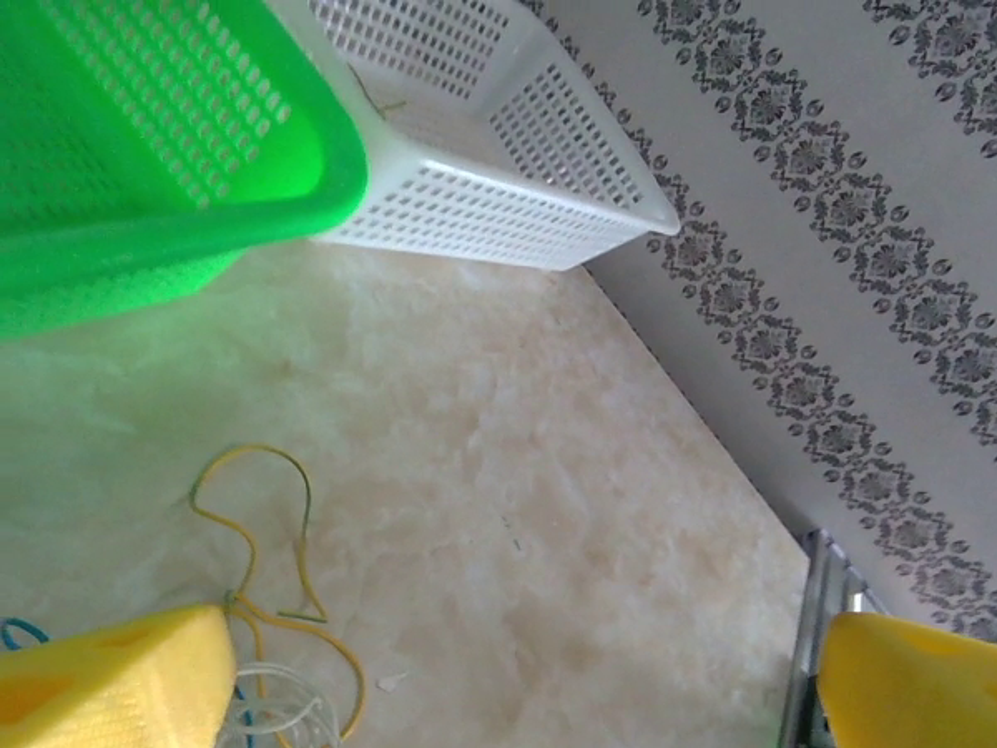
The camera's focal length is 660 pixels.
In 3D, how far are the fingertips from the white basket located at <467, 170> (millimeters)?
about 274 millimeters
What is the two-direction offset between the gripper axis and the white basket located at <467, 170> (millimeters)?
29 millimeters left, 34 millimeters up
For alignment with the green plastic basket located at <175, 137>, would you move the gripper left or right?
left
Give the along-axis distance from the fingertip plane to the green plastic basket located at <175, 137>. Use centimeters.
about 26.0 centimeters
